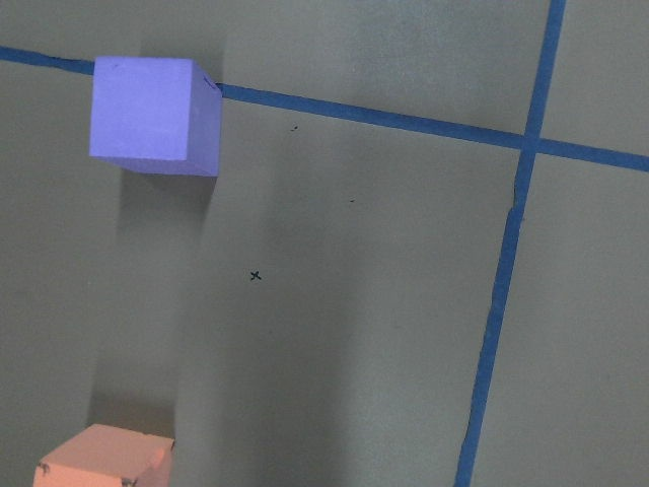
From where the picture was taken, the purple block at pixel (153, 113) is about 27 cm away.
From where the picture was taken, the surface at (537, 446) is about 31 cm away.
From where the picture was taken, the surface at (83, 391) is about 33 cm away.
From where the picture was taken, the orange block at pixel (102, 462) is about 28 cm away.
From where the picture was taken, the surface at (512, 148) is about 31 cm away.
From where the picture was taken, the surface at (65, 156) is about 34 cm away.
